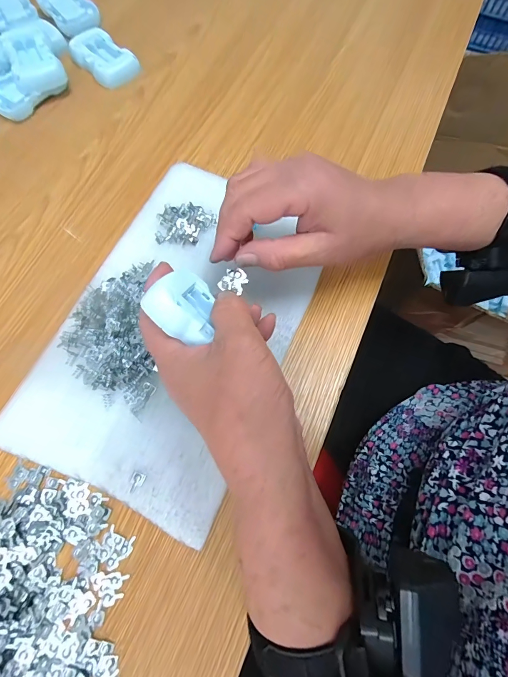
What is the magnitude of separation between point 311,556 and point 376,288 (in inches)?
8.84

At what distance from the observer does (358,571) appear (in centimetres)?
18.5

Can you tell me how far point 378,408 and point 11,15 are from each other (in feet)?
2.332

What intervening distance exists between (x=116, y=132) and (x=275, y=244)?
284mm

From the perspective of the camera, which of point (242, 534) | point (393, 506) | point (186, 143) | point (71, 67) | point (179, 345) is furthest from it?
point (71, 67)

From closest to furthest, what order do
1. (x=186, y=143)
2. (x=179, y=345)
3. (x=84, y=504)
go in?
(x=179, y=345)
(x=84, y=504)
(x=186, y=143)

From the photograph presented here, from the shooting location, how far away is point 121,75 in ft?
1.302

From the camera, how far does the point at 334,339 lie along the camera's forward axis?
297 millimetres

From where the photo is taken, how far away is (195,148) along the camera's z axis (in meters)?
0.373

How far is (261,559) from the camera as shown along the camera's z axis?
0.162 m

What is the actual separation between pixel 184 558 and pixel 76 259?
0.277m

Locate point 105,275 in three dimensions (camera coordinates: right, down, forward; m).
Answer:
(-0.133, -0.057, 0.299)

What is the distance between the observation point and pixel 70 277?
0.316 meters

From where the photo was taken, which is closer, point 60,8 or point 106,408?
point 106,408

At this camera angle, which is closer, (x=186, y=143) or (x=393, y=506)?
(x=393, y=506)

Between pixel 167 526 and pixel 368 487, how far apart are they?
7.32 inches

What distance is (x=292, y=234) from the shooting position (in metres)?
0.220

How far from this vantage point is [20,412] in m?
0.264

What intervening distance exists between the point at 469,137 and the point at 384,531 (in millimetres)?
1138

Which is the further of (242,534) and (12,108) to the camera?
(12,108)

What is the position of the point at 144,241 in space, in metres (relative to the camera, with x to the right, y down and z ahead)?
(-0.105, -0.093, 0.320)

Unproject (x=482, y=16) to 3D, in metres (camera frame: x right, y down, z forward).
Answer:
(0.975, -1.373, 1.424)

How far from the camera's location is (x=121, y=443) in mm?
256
